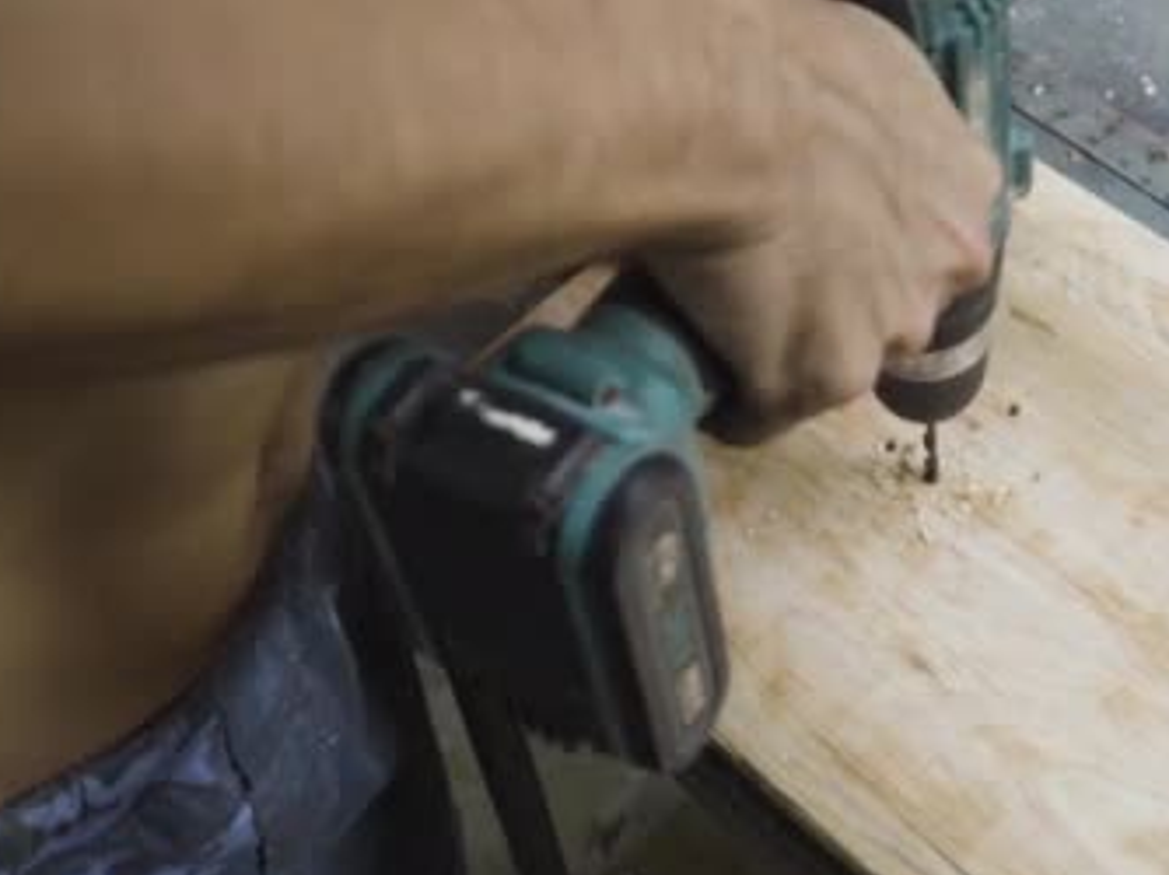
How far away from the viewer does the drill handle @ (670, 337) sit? 682 mm
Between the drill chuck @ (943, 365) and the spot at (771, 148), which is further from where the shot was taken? the drill chuck @ (943, 365)
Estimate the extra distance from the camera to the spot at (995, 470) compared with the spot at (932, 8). 150 mm
